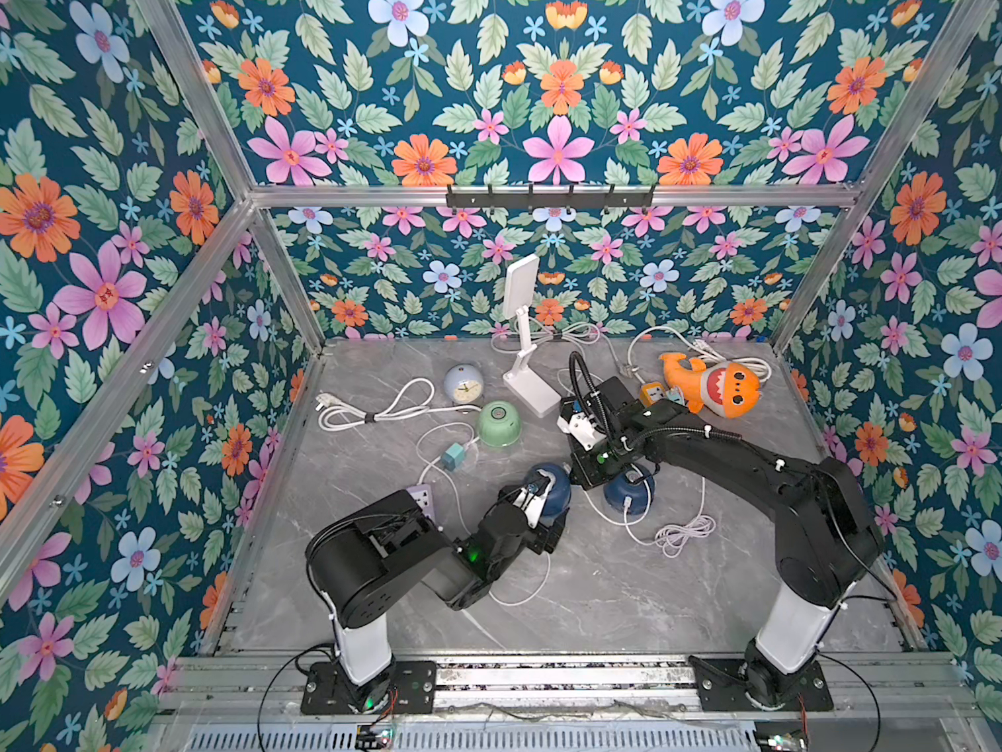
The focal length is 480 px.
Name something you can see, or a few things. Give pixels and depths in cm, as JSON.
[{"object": "round blue alarm clock", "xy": [463, 383], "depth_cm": 104.2}, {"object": "white folding desk lamp", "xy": [520, 279], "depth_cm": 86.7}, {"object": "white purple strip cord", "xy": [415, 398], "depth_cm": 111.6}, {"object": "green cordless meat grinder", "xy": [499, 422], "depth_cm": 94.5}, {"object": "white power strip cord", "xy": [704, 349], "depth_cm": 117.9}]
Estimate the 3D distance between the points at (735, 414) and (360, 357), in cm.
88.7
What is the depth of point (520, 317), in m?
0.964
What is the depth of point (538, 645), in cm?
80.0
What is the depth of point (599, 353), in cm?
121.0
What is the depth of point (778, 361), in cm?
126.3
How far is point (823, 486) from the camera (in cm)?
52.3
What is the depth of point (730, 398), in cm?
102.9
